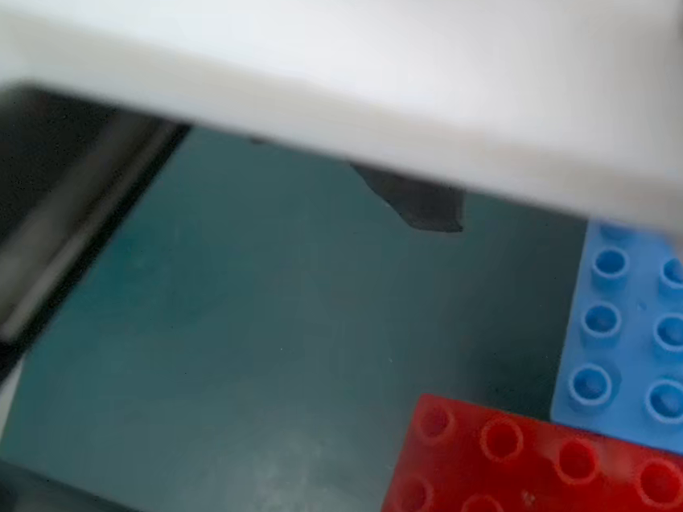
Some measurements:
Question: In this picture, how far from the camera is point [96, 365]? No need to be exact. Write numbers in words.
Answer: twenty-four centimetres

Question: Point [169, 350]: less than 40 centimetres from camera? Write 1 for yes and 0 for no.
Answer: 1

Question: Which has more distance from the camera: point [335, 495] or point [629, 305]?
Answer: point [335, 495]

Question: So is point [498, 334] further from the camera than 8.8 centimetres, would you say? Write 1 for yes and 0 for no.
Answer: 1

Question: Looking at this photo, what's the depth of point [438, 428]? No need to be exact. Write numbers in words.
Answer: fourteen centimetres

Question: In this picture, how far from the camera is point [272, 11]? No need to be exact. Write numbers in words.
Answer: four centimetres

